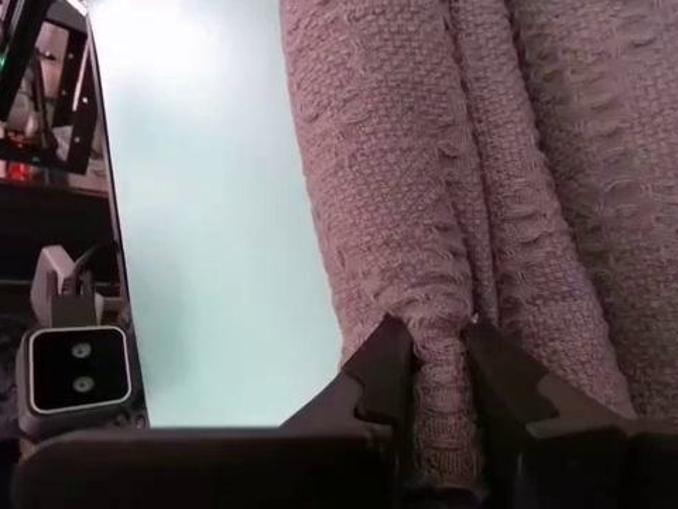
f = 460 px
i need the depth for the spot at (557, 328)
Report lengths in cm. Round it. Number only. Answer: 10
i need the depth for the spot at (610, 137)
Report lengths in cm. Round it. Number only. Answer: 11
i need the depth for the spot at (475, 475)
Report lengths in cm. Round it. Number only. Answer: 8
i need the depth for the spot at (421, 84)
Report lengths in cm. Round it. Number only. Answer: 11
